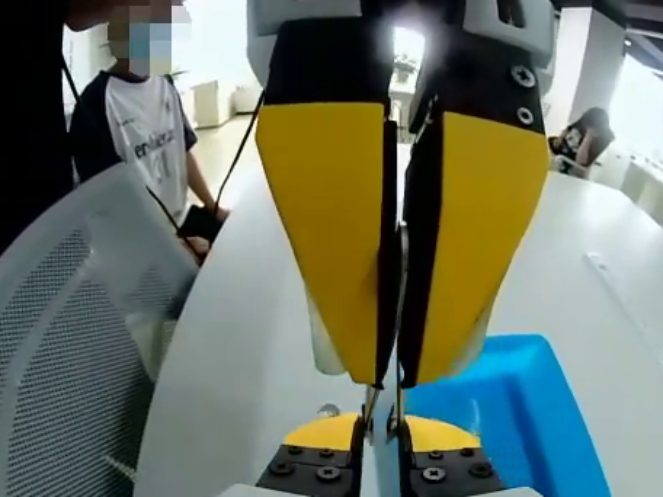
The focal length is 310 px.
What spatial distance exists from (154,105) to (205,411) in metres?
0.75

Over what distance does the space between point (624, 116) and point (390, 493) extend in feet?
14.24

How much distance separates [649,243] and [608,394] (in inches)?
22.99

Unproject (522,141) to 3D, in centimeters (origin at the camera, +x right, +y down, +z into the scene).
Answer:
(3.1, -1.9, 4.3)

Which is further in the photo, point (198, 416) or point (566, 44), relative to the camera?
point (566, 44)

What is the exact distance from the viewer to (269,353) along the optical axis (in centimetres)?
25.4

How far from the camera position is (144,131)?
61.0 cm

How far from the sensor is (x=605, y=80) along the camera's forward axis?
7.075ft

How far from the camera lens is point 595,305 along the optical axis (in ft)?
0.95

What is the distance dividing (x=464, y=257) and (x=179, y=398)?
255mm

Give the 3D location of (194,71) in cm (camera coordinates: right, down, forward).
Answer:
(-191.2, -233.9, 329.9)

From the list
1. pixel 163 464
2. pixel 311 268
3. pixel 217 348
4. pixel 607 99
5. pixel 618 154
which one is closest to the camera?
pixel 311 268

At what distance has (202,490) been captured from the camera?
152 millimetres

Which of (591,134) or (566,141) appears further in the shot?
(566,141)

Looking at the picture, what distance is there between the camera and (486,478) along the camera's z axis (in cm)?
5.3

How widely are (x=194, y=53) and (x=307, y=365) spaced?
4.41 meters

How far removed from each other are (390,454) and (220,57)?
4.36 m

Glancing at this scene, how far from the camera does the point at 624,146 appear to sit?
6.273ft

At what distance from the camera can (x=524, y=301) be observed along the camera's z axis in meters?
0.30

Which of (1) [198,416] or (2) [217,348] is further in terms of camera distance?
(2) [217,348]

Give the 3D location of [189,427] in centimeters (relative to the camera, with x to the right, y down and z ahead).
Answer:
(-11.8, 13.3, 19.2)

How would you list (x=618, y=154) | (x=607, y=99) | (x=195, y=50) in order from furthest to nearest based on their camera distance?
(x=195, y=50), (x=607, y=99), (x=618, y=154)

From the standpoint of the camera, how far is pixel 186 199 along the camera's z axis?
0.86m
